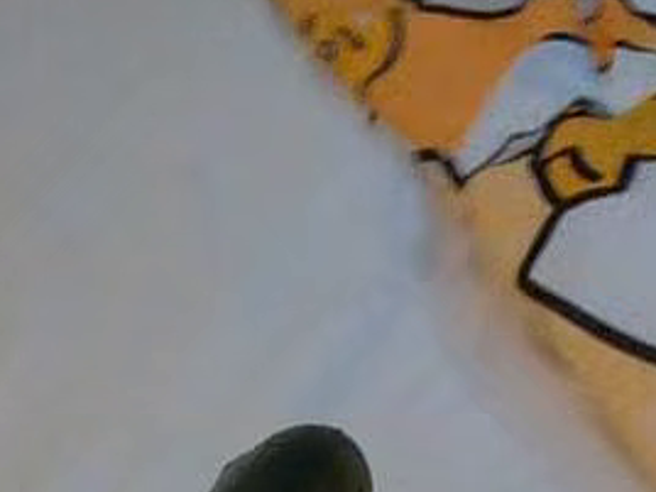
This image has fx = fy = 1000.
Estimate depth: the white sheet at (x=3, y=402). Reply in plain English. Along the camera's viewing axis, the white sheet at (x=3, y=402) is 0.446 m out.
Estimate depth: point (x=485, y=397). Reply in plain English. Along the camera's viewing axis, point (x=485, y=397) is 0.345 m out.
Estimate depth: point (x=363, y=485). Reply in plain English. Along the camera's viewing axis, point (x=363, y=485) is 0.105 m out.
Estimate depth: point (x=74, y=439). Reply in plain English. Along the camera's viewing axis, point (x=74, y=439) is 0.409 m out.
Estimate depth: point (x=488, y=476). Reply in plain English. Along the camera's viewing axis, point (x=488, y=476) is 0.316 m out.
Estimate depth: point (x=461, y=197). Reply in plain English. Along the camera's viewing axis, point (x=461, y=197) is 0.438 m out.
